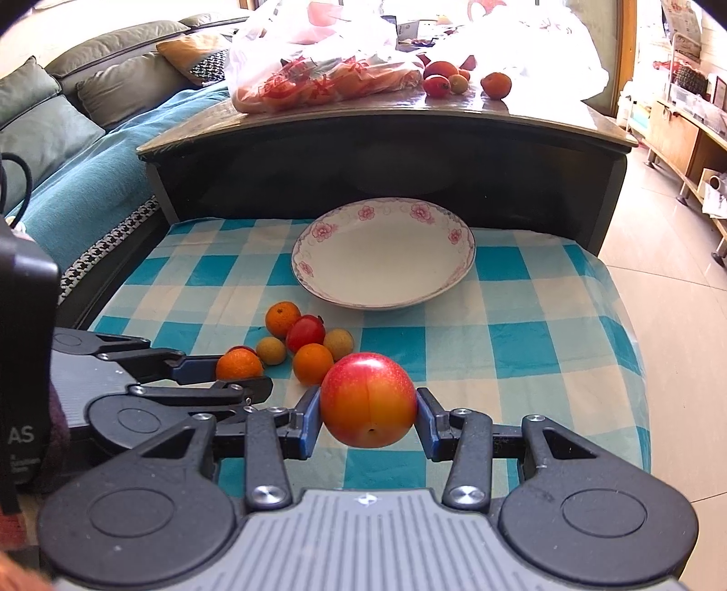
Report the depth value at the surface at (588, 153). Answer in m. Roughly 0.278 m.
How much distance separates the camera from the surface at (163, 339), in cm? The camera is 31.5 cm from the surface at (163, 339).
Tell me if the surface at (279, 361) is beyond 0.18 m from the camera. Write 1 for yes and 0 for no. 1
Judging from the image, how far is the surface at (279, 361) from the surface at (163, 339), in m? I get 0.147 m.
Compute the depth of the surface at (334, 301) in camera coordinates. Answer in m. 0.279 m, roughly.
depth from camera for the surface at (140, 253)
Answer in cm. Maybe 47.5 cm.
